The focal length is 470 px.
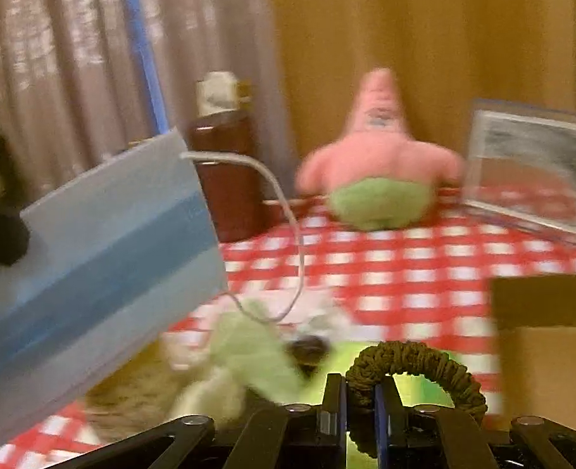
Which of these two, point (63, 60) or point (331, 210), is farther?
point (63, 60)

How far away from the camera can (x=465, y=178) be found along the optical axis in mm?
660

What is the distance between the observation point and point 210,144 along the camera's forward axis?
70.5cm

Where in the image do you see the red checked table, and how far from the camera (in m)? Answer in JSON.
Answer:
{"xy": [411, 273], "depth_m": 0.572}

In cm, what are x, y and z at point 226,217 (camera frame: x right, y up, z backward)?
(-9.8, 2.7, -74.6)

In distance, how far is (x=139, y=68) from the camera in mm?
1711

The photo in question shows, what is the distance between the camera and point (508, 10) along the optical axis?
0.618 meters

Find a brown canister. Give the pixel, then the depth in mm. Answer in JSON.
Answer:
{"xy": [228, 178], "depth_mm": 721}

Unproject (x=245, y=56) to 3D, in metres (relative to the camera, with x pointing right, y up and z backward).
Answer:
(-0.166, 0.636, -1.611)

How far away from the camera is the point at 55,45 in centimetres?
175.6

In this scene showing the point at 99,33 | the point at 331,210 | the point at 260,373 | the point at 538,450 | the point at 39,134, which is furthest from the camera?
the point at 39,134

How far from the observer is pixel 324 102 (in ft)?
2.533

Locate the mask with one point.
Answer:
[63,292]

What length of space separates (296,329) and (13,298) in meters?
0.322

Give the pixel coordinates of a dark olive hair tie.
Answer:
[424, 365]

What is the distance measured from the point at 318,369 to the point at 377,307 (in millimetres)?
150

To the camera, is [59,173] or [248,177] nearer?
[248,177]

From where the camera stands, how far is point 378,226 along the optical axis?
2.244 ft

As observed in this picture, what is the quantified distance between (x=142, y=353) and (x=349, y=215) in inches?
16.54

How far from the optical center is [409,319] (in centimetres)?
49.2

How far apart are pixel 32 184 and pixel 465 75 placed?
85.87 inches

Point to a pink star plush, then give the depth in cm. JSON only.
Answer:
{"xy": [380, 165], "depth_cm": 63.8}
